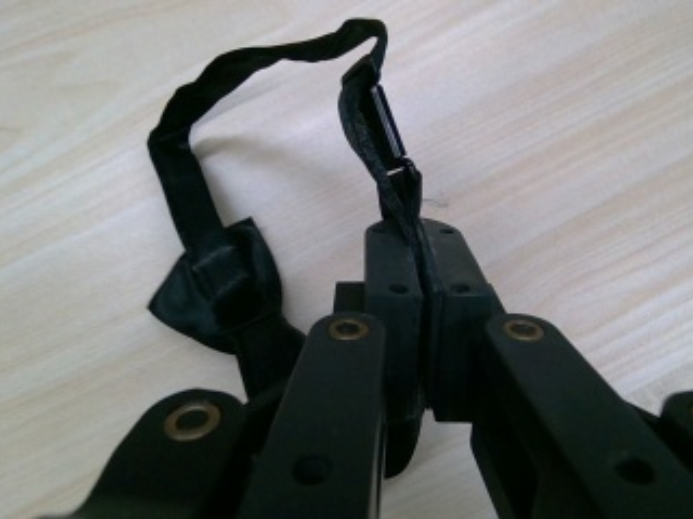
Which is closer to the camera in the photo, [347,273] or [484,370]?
[484,370]

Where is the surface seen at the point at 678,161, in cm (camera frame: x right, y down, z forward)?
(12.9, -3.8, 17.3)

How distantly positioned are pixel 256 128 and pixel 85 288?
8.6cm

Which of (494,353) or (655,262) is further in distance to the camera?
(655,262)

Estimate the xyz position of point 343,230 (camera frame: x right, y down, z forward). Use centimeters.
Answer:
(-0.1, -1.1, 17.5)

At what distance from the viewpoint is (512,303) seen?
0.549 ft

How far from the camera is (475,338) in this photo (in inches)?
3.28

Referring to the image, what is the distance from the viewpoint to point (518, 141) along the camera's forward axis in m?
0.18

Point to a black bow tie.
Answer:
[215, 286]

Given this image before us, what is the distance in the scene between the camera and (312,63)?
0.618 ft

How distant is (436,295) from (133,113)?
0.16 metres

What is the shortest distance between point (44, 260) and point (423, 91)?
157 millimetres

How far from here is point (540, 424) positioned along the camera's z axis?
0.186ft

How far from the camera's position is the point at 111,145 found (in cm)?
18.7

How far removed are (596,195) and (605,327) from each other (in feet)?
0.16

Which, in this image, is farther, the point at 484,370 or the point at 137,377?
the point at 137,377

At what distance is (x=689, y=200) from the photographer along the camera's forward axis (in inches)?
6.70

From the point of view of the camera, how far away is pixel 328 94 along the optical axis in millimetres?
186
